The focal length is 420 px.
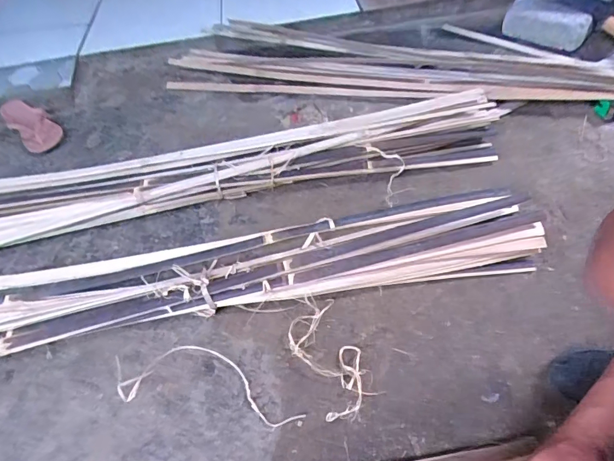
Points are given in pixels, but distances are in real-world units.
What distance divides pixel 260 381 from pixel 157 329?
0.20 metres

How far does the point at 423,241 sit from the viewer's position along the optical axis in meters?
0.68

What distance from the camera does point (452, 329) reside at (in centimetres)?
63.0

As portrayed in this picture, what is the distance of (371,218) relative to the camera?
0.72m

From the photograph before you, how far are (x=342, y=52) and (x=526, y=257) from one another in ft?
2.38

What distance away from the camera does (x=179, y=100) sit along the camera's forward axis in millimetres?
1120

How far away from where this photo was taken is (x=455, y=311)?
64.8cm

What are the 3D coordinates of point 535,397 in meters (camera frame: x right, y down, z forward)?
(0.313, 0.228, 0.549)

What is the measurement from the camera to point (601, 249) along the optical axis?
251 millimetres

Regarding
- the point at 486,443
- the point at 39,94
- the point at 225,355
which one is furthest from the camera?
the point at 39,94

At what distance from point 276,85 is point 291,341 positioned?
720 mm

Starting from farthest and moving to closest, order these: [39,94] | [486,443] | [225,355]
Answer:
[39,94] → [225,355] → [486,443]

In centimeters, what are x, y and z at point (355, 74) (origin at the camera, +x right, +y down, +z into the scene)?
(12.4, -39.2, 107.1)

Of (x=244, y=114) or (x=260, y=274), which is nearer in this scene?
(x=260, y=274)

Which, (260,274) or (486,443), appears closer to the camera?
(486,443)

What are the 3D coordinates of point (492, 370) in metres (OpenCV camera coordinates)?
(0.269, 0.202, 0.584)

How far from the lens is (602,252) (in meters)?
0.25

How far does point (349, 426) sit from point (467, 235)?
1.133ft

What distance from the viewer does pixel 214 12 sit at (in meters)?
1.59

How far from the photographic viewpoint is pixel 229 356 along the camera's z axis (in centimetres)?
65.1

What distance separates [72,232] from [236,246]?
359 millimetres

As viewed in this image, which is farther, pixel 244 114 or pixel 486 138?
pixel 244 114

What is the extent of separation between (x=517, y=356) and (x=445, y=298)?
133 millimetres
